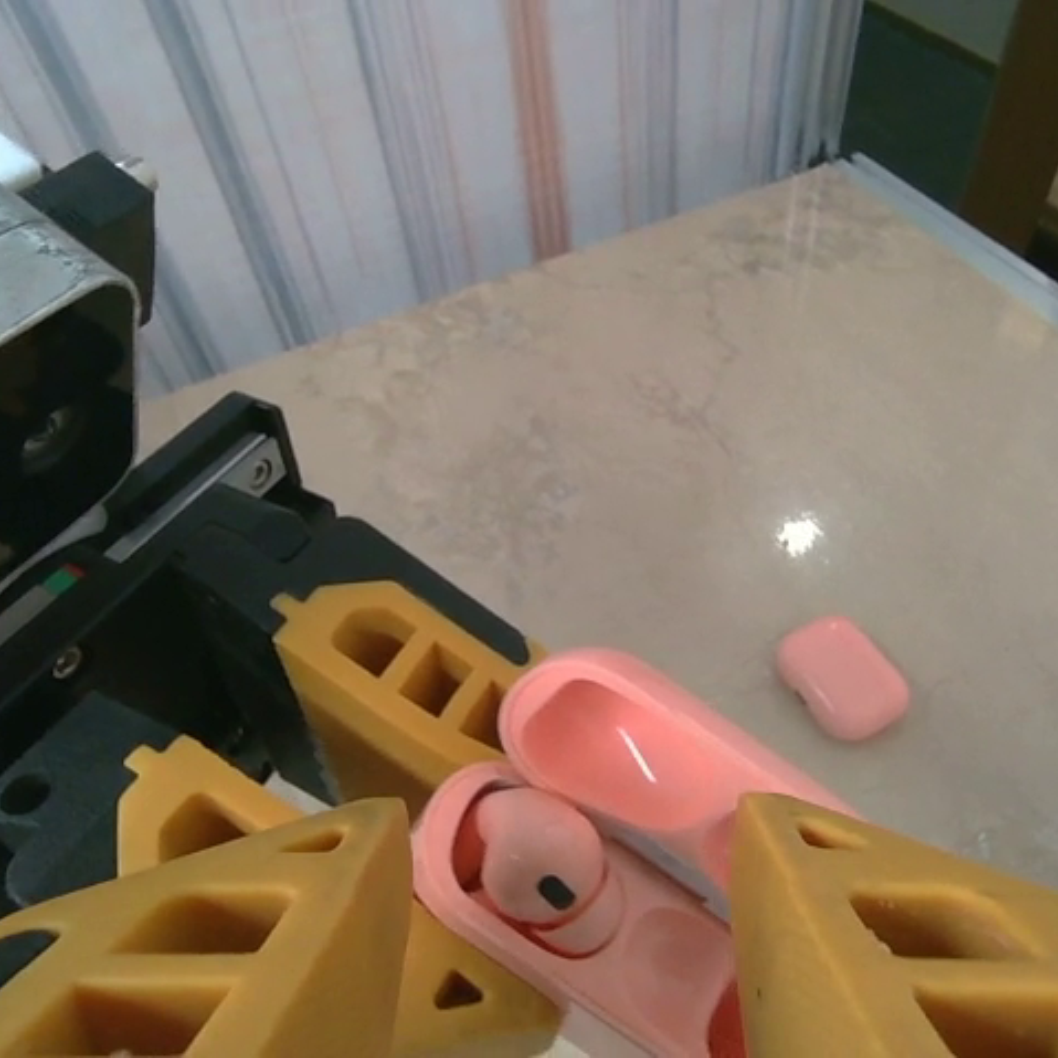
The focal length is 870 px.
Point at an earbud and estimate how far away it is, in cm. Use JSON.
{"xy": [531, 849], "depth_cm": 10.9}
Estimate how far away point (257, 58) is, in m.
0.552
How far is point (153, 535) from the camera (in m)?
0.134
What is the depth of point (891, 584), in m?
0.457
